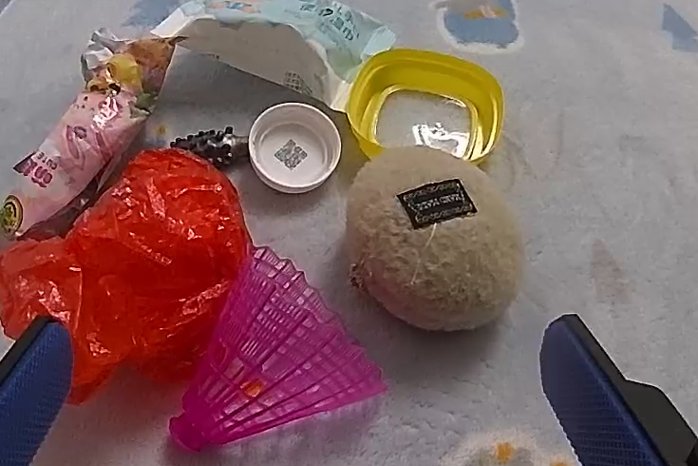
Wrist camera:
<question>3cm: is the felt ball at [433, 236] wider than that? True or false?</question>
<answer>true</answer>
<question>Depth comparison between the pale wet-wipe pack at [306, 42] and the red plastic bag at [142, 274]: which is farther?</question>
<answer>pale wet-wipe pack</answer>
